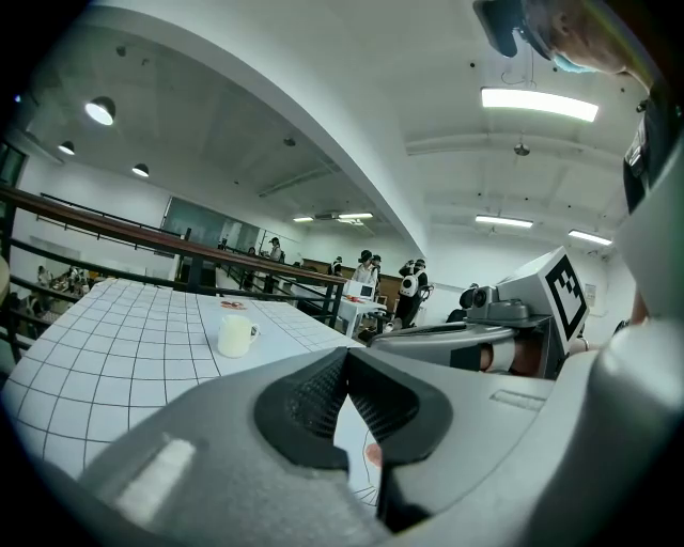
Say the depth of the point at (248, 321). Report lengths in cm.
38.9 centimetres

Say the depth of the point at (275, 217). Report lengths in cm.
470.6 centimetres

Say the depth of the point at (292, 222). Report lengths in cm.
504.2 centimetres

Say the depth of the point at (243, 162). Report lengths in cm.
294.6 centimetres

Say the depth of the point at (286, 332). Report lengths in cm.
59.0 centimetres

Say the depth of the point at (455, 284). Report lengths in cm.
354.2 centimetres

